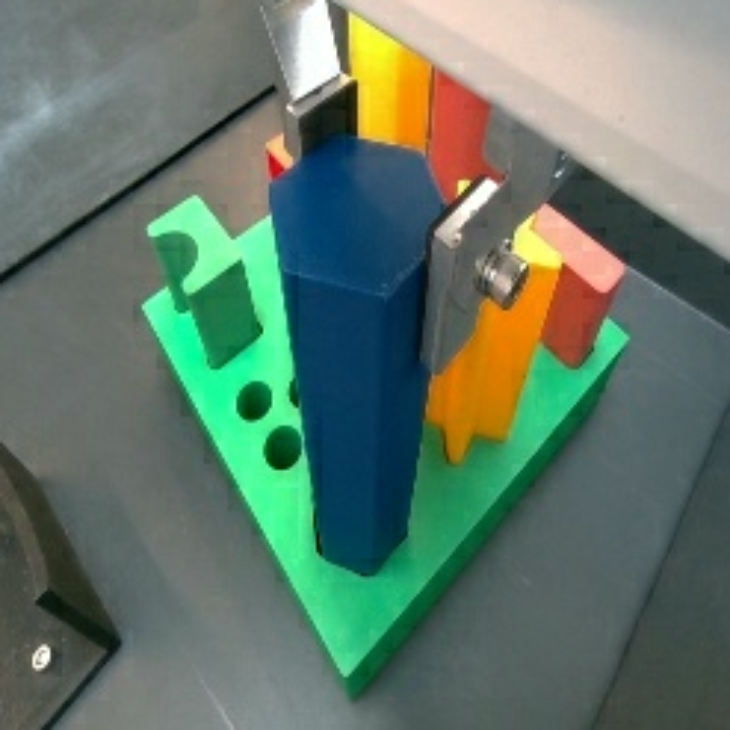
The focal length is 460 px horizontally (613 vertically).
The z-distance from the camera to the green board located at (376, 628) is 215 mm.
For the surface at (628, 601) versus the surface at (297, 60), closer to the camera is the surface at (297, 60).
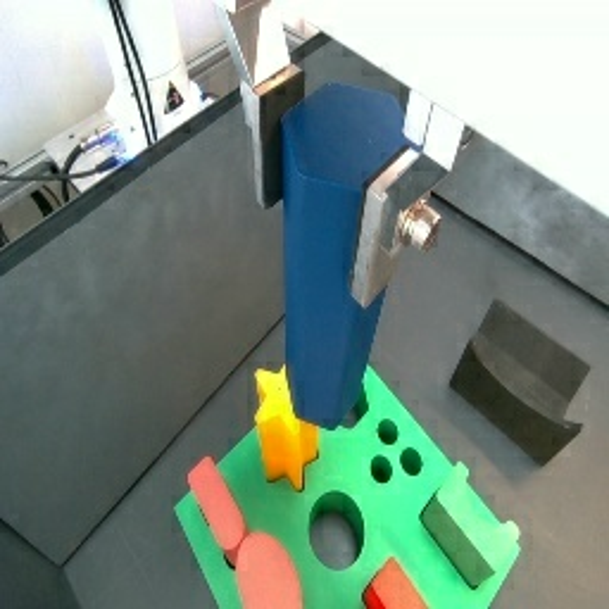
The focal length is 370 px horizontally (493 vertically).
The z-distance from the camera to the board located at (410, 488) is 360 mm.
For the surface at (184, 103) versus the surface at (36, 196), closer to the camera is the surface at (184, 103).
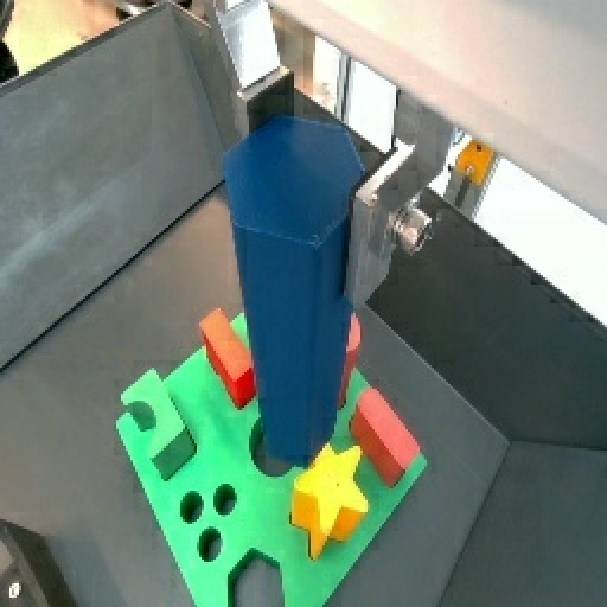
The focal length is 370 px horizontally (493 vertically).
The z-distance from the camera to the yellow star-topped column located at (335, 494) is 263 mm.
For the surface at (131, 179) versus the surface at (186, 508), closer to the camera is the surface at (186, 508).
